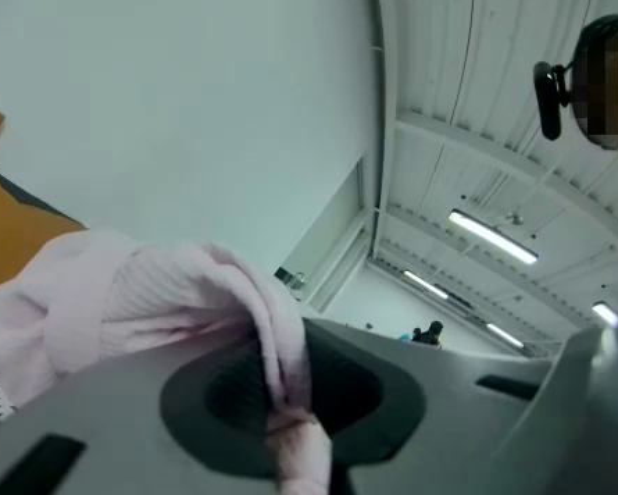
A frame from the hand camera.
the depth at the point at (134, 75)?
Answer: 0.354 m.
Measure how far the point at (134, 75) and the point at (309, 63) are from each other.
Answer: 0.816 m.
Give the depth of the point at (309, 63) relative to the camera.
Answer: 0.816 m.
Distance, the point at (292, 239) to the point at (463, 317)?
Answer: 4.732 m.
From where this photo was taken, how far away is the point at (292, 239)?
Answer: 1.643 m.
